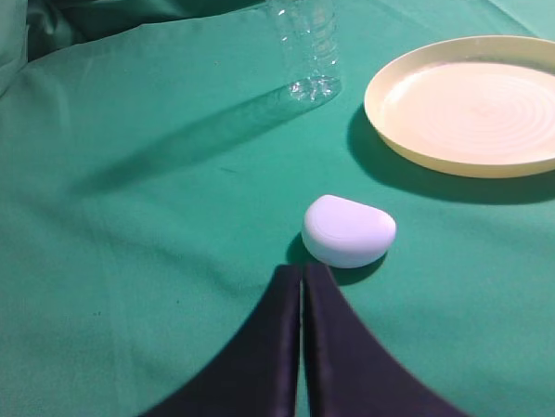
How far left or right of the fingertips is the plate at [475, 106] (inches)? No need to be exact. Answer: right 6
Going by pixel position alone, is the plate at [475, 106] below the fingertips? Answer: no
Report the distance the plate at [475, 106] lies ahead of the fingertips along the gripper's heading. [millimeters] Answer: 268
